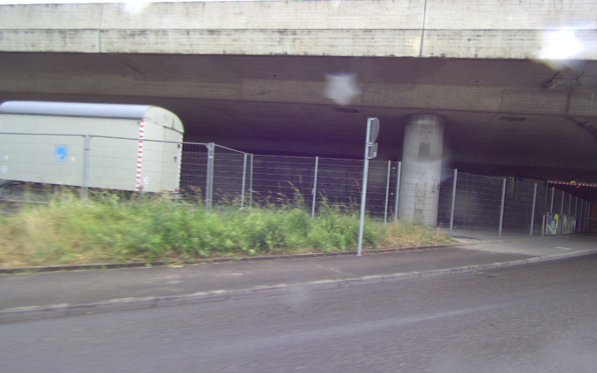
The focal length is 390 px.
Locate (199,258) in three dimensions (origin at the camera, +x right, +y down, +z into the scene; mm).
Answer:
(-1927, 1352, 7491)

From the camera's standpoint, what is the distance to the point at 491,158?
92.4 ft

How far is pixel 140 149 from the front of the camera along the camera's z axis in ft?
35.8

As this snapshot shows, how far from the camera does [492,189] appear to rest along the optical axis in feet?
126

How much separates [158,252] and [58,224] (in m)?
1.99

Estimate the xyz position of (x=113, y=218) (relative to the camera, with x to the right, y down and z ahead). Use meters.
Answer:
(-3.81, 0.64, 8.02)

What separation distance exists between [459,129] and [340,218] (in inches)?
450

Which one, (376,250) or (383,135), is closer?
(376,250)

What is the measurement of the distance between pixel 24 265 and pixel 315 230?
18.3ft

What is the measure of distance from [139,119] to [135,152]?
0.87 meters

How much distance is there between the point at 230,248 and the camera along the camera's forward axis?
805cm

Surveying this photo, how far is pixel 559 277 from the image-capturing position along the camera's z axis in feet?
25.7

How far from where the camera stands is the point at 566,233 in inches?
716

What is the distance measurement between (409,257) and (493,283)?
86.1 inches

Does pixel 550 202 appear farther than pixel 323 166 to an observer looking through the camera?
No

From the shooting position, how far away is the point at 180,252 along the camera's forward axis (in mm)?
7453

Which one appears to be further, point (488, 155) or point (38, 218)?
point (488, 155)

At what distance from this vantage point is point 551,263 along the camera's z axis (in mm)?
9508

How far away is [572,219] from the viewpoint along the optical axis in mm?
23683

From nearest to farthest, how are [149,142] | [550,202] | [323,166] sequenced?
[149,142] < [550,202] < [323,166]

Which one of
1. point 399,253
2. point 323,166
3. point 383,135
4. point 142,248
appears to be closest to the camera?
point 142,248

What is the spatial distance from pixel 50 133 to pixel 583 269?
1452cm

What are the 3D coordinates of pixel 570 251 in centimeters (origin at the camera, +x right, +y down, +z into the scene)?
(863, 199, 1199)
